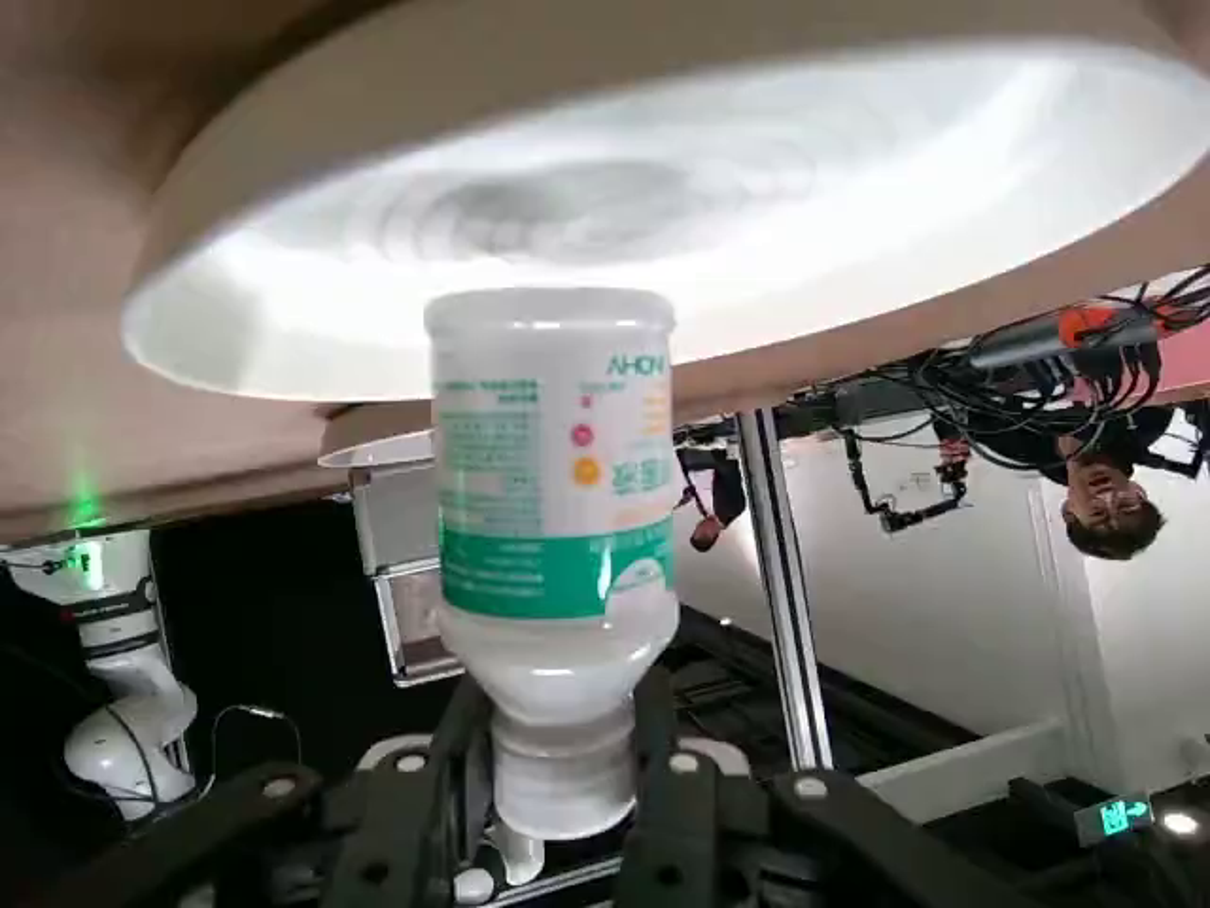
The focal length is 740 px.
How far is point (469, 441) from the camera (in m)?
0.12
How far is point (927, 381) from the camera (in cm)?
67.4
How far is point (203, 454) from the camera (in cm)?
43.0
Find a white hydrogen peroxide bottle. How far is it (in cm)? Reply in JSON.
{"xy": [553, 379], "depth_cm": 11.8}
